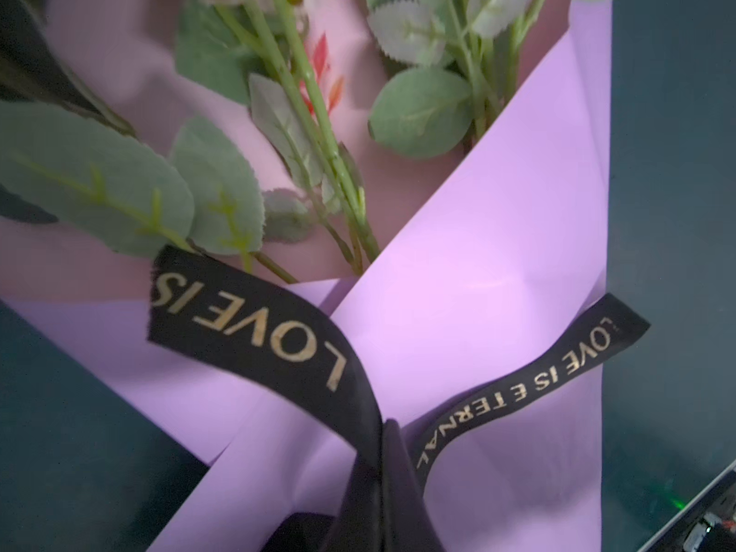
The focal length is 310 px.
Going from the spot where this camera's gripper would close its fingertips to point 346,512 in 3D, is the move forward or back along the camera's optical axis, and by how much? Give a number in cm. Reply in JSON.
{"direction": "back", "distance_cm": 3.0}

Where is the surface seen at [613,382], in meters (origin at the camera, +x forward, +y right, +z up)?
(0.242, 0.198, -0.079)

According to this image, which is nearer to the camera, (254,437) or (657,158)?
(254,437)

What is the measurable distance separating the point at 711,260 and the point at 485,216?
0.288 meters

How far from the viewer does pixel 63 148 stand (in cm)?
7.9

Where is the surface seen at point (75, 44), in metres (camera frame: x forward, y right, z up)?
(0.093, -0.086, 0.064)

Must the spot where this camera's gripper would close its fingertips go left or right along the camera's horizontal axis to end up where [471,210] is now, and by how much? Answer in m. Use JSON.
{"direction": "right", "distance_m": 0.035}

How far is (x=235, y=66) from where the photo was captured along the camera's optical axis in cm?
10.0

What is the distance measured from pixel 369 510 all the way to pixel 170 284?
0.071m

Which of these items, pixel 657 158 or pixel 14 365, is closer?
pixel 14 365

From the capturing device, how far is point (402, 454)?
0.268ft

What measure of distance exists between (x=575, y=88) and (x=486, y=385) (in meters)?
0.123

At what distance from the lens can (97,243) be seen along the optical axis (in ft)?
0.355

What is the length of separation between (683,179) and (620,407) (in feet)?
0.575

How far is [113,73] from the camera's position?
0.098 m

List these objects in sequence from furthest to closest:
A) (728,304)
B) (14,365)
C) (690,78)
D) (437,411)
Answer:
(728,304) → (690,78) → (437,411) → (14,365)

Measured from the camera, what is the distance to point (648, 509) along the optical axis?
12.82 inches

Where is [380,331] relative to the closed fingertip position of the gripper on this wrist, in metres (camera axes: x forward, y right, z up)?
(0.028, 0.002, 0.028)

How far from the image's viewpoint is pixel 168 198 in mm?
91

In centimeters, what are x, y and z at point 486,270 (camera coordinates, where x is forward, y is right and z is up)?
(12.4, 4.8, 0.2)

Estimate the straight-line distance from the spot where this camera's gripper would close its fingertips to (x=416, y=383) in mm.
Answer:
48

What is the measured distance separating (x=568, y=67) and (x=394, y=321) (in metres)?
0.106

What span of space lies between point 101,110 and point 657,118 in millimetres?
287

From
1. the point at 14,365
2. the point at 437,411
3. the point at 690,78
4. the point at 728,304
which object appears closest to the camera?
the point at 14,365

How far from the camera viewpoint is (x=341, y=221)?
0.130m

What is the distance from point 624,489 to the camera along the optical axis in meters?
0.292

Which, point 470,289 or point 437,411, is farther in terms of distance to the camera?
point 437,411
